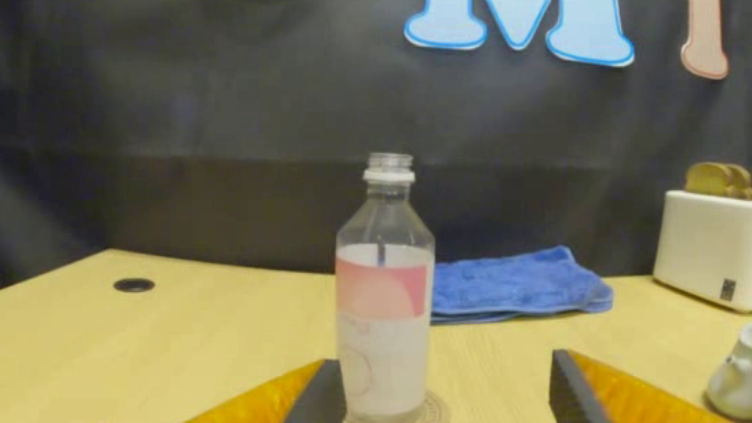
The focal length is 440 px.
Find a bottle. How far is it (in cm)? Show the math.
Pixel: (383, 237)
Edges: (336, 290), (431, 290)
Apparent size = 431 - 336 = 95 px
Real size ~ 5.8 cm
Distance from the camera = focal length * real size / apparent size = 440 * 5.8 / 95 = 26.9 cm
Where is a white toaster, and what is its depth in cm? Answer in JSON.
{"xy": [732, 237], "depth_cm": 49.4}
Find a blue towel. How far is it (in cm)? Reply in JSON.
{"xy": [499, 288], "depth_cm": 52.8}
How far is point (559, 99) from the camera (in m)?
0.644
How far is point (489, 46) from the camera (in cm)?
62.4
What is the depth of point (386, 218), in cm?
26.3
